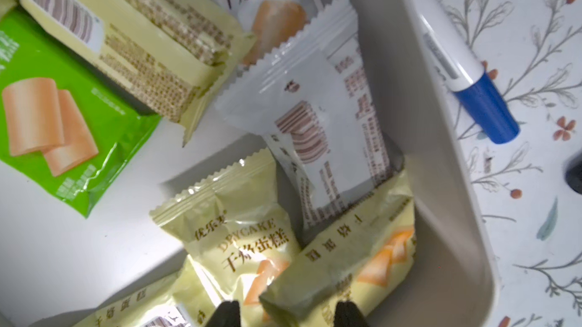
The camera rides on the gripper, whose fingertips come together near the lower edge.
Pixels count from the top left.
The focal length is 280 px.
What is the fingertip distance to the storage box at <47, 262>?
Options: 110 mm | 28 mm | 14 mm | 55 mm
110 mm
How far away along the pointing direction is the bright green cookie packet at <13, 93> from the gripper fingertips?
30 mm.
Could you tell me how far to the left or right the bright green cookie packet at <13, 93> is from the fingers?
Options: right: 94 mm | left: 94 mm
left: 94 mm
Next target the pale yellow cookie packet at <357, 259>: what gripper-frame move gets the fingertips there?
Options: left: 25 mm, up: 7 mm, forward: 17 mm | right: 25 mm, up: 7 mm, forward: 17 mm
right: 25 mm, up: 7 mm, forward: 17 mm
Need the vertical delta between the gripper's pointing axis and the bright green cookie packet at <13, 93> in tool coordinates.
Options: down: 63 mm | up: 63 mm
up: 63 mm
